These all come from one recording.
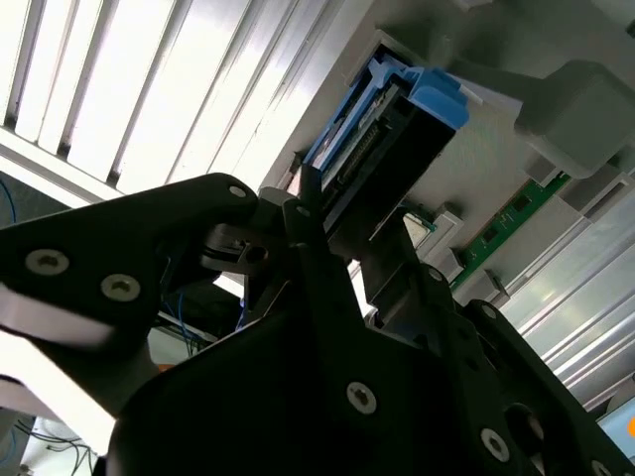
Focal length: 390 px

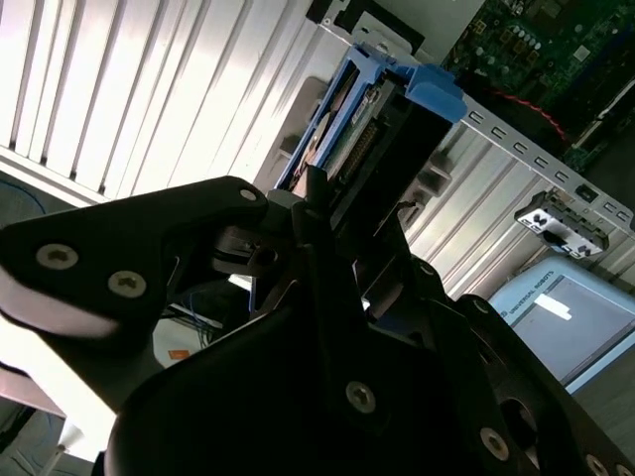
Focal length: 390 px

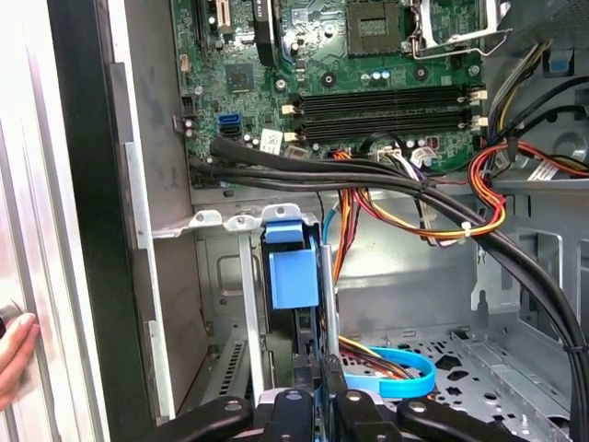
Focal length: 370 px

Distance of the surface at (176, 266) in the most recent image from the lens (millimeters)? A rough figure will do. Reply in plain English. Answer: The surface at (176, 266) in the most recent image sits about 262 millimetres away.
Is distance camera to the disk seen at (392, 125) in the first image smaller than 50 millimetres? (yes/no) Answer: no
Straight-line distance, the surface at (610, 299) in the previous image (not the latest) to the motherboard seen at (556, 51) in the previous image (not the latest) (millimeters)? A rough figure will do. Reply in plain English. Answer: Estimated: 341 millimetres.
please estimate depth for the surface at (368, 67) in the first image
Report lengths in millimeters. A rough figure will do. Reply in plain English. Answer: Estimated at 226 millimetres.
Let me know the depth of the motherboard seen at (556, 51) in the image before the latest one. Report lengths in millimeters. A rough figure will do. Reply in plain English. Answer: 403 millimetres, roughly.
